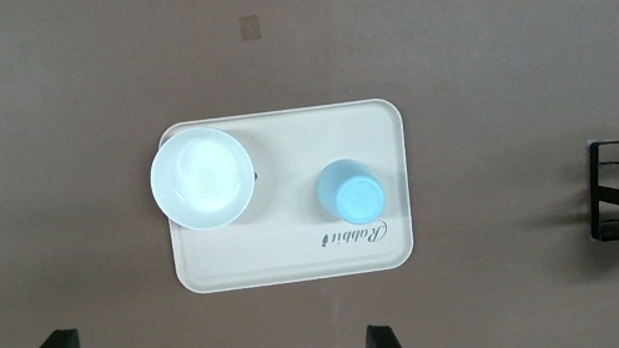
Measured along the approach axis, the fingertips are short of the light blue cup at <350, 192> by 36.9 centimetres.
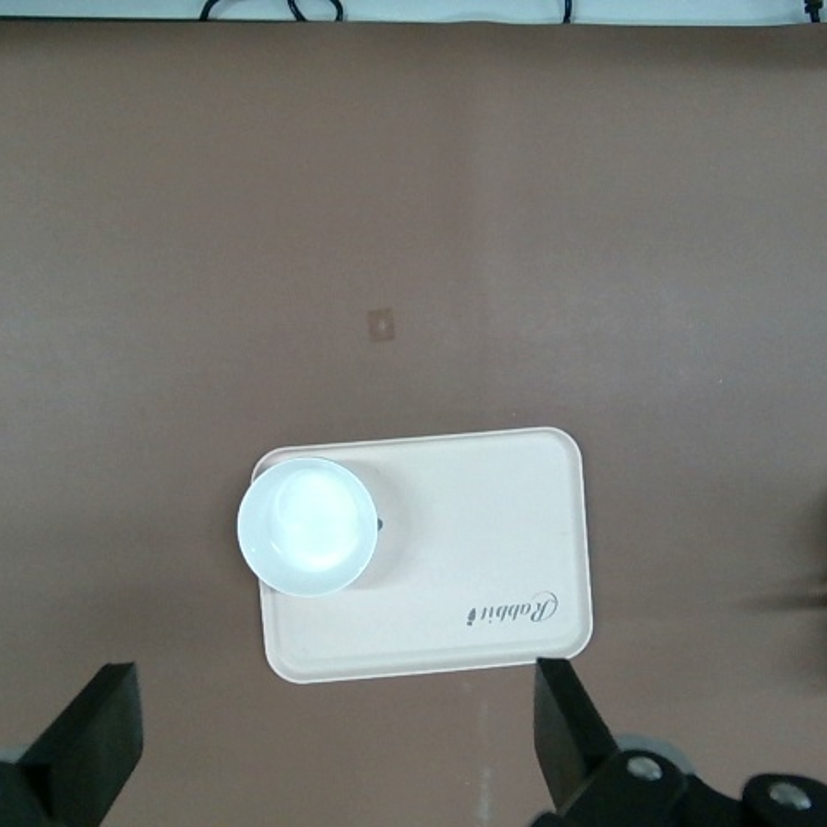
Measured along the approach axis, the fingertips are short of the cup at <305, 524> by 43.6 centimetres.
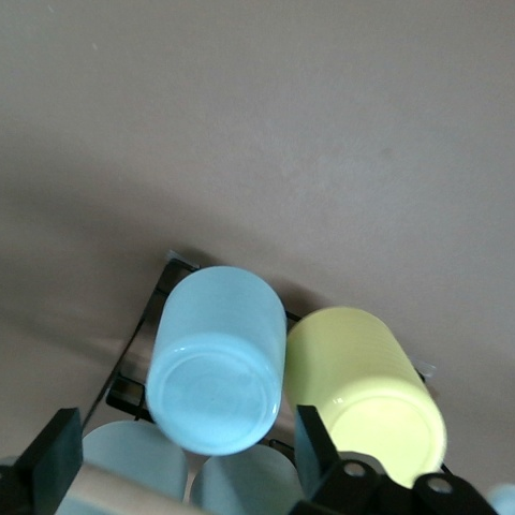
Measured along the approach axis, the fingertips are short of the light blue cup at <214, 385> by 3.1 centimetres.
